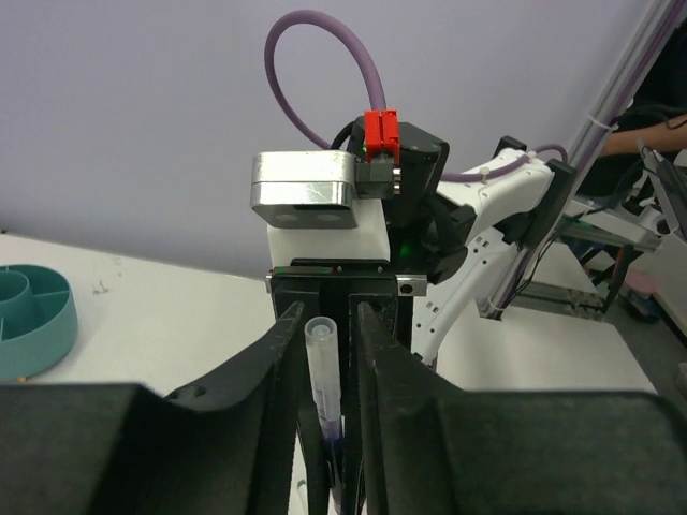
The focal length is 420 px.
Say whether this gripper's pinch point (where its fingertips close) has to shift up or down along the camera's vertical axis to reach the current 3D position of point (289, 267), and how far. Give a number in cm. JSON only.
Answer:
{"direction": "up", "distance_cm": 2.1}

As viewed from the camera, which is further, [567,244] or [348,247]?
[567,244]

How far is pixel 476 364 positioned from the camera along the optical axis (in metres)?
0.758

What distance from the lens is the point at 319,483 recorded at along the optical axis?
186 mm

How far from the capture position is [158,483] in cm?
4.4

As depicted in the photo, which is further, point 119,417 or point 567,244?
point 567,244

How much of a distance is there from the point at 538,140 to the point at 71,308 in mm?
760

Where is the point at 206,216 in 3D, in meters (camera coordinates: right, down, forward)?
(-0.273, -0.085, 0.794)

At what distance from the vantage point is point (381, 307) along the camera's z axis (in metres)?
0.187

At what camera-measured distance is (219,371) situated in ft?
0.288

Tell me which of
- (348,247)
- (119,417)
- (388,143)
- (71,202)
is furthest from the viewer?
(71,202)

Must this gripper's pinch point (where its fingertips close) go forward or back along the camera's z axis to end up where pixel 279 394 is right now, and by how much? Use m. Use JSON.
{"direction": "back", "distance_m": 0.050}

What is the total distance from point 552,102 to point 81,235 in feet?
2.939

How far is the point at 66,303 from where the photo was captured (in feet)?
1.844

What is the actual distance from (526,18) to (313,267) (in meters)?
0.586

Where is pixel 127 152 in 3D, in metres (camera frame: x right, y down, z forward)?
(-0.390, -0.189, 0.726)

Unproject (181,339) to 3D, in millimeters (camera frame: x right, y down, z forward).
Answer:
(-271, 127, 672)

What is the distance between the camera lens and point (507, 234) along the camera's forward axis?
19.90 inches

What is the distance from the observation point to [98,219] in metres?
0.806

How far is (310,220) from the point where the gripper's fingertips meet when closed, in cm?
5.6

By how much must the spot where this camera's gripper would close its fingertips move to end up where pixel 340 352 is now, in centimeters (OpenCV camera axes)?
(0.4, 2.0, 5.3)

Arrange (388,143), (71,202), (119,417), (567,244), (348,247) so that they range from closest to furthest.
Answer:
(119,417)
(388,143)
(348,247)
(71,202)
(567,244)

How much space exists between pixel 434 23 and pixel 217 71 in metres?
0.334

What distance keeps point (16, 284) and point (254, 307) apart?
1.142 ft

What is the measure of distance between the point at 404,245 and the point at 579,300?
0.864m

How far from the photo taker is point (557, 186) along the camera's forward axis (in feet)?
1.513

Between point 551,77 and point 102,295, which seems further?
point 102,295
